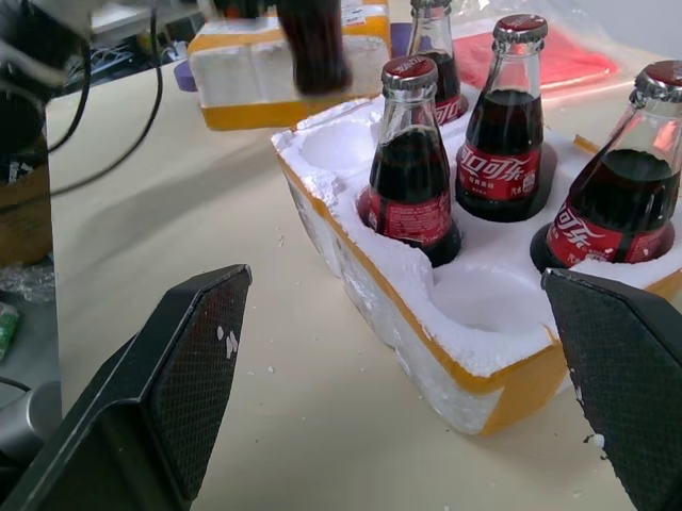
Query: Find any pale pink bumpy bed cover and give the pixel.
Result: The camera can't see the pale pink bumpy bed cover from here.
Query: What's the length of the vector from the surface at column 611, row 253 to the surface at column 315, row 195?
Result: about 16.6 cm
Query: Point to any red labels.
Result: column 501, row 164
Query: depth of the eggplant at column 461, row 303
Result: There isn't an eggplant in this view.
